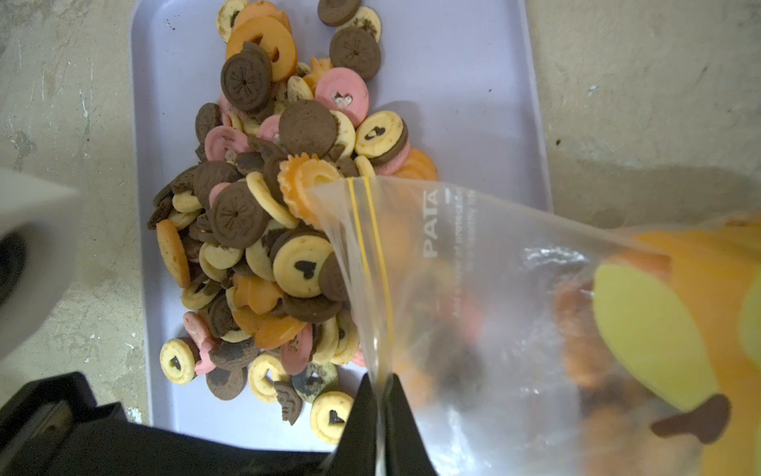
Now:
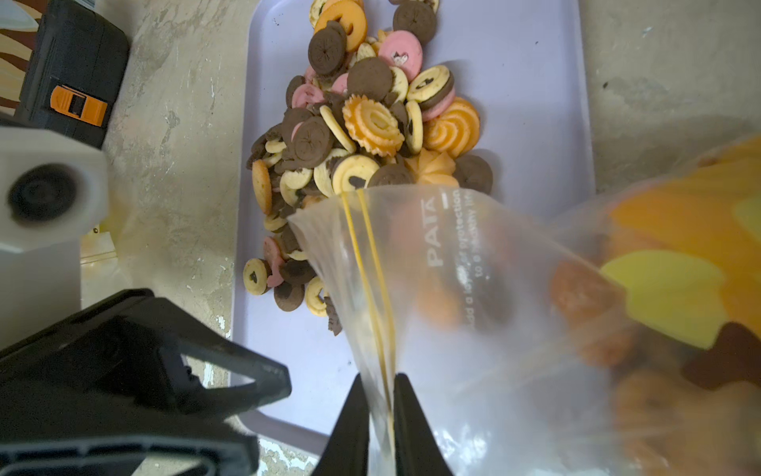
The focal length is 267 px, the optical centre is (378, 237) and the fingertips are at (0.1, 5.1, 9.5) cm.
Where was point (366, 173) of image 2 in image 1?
[317, 257]
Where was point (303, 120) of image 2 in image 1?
[223, 181]
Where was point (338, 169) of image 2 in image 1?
[279, 253]
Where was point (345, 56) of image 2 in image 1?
[271, 87]
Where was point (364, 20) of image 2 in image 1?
[292, 45]
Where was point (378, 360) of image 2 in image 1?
out of view
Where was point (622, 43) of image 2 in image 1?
[571, 100]
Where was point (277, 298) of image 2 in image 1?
[211, 384]
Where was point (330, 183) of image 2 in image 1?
[269, 266]
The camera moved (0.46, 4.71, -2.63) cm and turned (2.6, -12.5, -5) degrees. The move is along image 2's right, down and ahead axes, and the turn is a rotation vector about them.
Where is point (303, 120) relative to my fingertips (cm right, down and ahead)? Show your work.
Match in image 1: (223, 181)
Lens distortion: small, but non-square pixels can throw off triangulation
Depth by eye ≈ 18.6 cm
Right of the camera ≈ -5.2 cm
Down from the camera ≈ -7.6 cm
From the fingertips = (right, down, depth) - fingertips = (-5.2, -7.6, 18.6) - (0.1, 5.1, 9.5) = (-5.3, -12.7, 9.1) cm
Would closing now pinch that exact spot? no
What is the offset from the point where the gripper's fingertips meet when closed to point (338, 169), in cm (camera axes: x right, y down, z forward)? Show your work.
Match in image 1: (279, 253)
Lens distortion: small
Corrected for the turn = (279, 253) rotated by (-2.6, 12.5, 5) degrees = (340, 258)
Parallax in y = 258 - 169 = 89 px
Pixels from centre = 258 - 237 = 21 px
Depth = (focal length × move down - pixels from centre × move ahead) / parallax = (267 × 4.71 - 21 × (-2.63)) / 89 = (1257.57 - (-55.23)) / 89 = 1312.8 / 89 = 14.8 cm
Right of the camera ≈ -2.2 cm
Down from the camera ≈ -3.5 cm
From the fingertips = (right, down, depth) - fingertips = (-2.2, -3.5, 14.8) - (0.1, 5.1, 9.5) = (-2.3, -8.6, 5.3) cm
Would closing now pinch that exact spot? no
